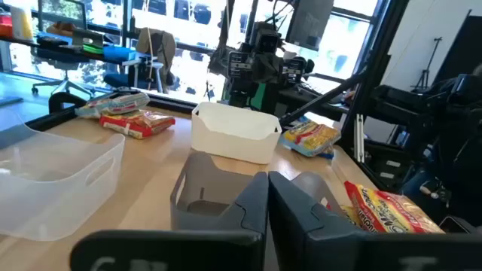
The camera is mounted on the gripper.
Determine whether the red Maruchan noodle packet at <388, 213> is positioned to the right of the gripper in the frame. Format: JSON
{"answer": true}
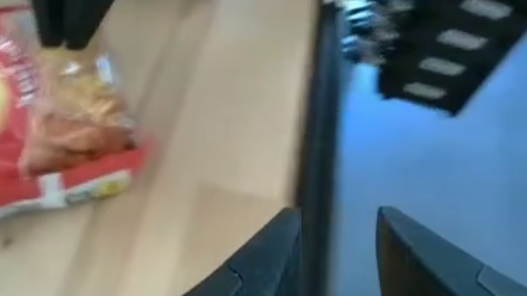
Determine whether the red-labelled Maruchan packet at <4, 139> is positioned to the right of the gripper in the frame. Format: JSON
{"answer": false}
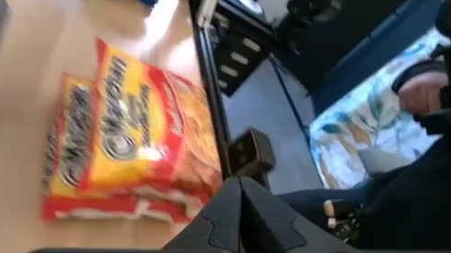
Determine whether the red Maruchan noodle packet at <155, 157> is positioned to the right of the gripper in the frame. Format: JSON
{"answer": false}
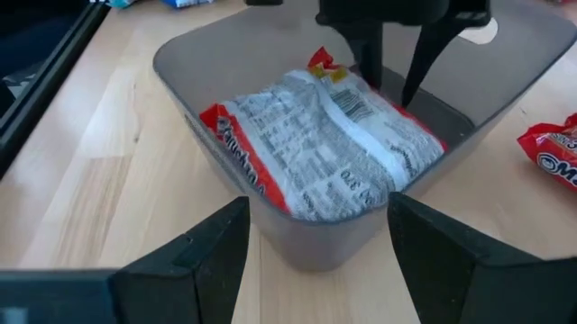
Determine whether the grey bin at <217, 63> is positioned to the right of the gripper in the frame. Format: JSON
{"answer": false}
